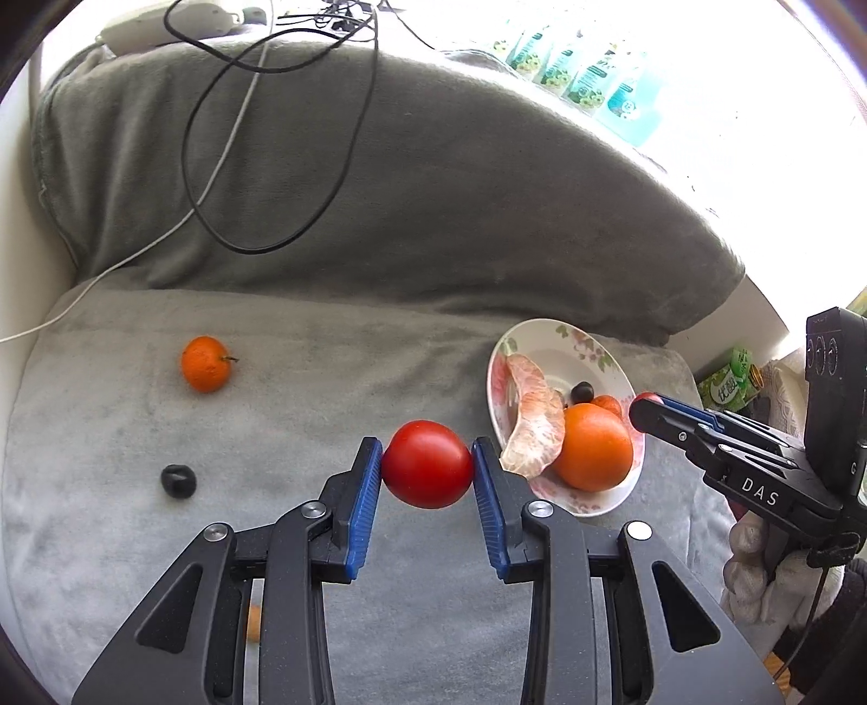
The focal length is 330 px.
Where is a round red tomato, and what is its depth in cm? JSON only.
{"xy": [427, 464], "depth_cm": 10.0}
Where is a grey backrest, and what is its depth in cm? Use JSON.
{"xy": [460, 189], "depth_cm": 21.9}
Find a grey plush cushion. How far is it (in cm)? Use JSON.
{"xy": [298, 380], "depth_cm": 22.1}
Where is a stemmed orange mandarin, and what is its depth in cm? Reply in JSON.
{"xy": [205, 363], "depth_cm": 17.7}
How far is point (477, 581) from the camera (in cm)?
18.8
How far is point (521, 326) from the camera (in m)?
0.276
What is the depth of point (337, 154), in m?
0.185
